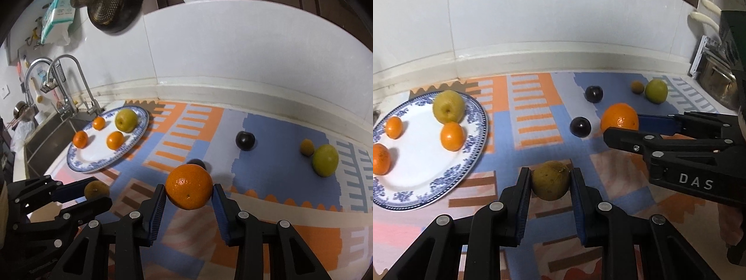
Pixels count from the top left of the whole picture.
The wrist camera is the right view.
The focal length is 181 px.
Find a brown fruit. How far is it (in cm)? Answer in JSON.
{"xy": [551, 184], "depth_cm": 10.4}
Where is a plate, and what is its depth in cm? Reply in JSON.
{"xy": [414, 191], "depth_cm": 14.7}
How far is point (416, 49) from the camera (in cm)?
27.5
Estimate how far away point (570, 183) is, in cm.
11.4
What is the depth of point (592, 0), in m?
0.304
